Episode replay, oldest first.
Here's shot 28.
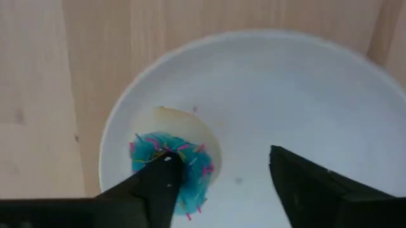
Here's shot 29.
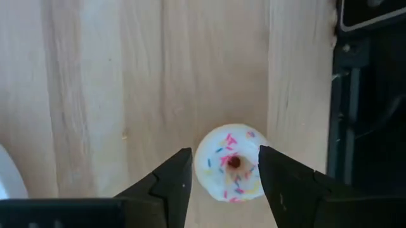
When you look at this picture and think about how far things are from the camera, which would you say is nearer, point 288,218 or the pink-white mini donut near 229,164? Point 288,218
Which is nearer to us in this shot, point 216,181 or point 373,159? Point 216,181
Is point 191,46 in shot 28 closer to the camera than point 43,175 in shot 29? Yes
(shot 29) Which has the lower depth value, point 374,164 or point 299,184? Point 299,184
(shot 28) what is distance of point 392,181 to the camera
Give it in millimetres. 117 millimeters
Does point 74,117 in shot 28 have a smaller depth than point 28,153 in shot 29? No
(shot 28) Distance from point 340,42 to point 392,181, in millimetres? 86 millimeters
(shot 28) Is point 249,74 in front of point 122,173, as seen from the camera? Yes
